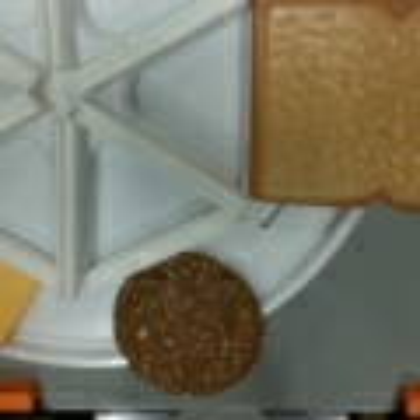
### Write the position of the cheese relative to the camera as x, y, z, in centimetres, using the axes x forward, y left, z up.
(25.1, 9.7, -3.1)

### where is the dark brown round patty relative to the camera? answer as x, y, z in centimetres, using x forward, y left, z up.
(25.5, 1.9, -4.7)

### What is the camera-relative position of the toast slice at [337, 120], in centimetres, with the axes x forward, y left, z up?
(20.7, -4.3, 4.1)

